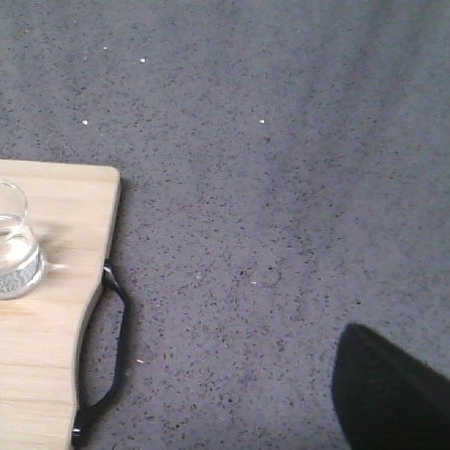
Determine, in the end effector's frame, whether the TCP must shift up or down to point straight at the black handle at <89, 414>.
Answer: Down
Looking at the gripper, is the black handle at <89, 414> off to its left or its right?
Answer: Left
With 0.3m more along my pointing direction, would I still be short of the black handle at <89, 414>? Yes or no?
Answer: No
